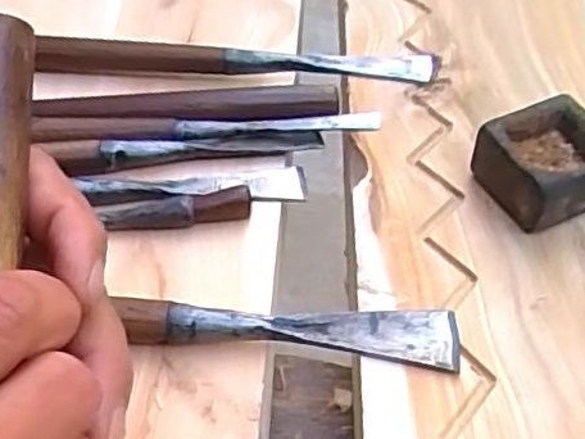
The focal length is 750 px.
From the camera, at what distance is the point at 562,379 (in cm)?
26.7

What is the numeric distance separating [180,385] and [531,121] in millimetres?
182

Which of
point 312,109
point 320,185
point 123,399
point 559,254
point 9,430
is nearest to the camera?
point 9,430

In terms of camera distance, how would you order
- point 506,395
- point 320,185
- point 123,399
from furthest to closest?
1. point 320,185
2. point 506,395
3. point 123,399

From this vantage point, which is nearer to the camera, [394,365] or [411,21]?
[394,365]

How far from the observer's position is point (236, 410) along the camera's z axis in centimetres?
26.9

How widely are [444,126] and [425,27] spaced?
0.08m

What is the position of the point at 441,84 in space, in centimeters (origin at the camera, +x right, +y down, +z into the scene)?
(7.5, -6.8, 37.7)

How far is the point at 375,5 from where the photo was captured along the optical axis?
0.43 metres

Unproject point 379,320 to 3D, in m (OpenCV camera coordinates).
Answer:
(0.033, 0.038, 0.282)

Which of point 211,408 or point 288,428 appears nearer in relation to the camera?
point 211,408

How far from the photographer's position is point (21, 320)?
16.6cm

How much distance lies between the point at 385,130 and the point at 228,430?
0.16 meters

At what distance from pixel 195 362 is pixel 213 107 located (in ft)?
0.43

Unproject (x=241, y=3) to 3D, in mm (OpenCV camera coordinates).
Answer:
(-30, -129, 454)

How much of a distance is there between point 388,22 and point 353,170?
11.4 centimetres

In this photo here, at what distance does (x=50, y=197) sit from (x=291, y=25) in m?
0.25

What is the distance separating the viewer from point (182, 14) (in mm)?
458

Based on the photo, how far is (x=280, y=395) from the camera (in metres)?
0.34

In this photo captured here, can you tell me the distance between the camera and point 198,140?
35.4cm

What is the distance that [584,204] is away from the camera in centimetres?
30.6

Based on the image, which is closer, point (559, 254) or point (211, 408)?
point (211, 408)

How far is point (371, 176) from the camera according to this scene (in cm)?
33.5
